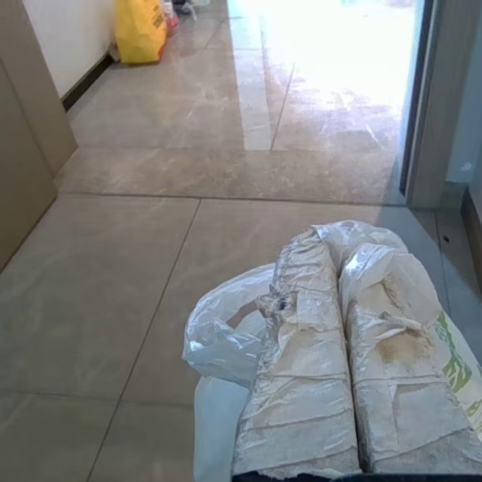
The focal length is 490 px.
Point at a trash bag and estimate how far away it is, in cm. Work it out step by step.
Location: (130, 44)
Edge pixels: (114, 32), (166, 32)
Apparent span = 166 - 114 = 52 px
True span ~ 20.5 cm
Depth = focal length * true span / apparent span = 490 * 20.5 / 52 = 193.2 cm
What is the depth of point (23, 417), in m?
0.866
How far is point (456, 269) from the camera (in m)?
1.089
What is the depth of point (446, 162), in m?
1.158
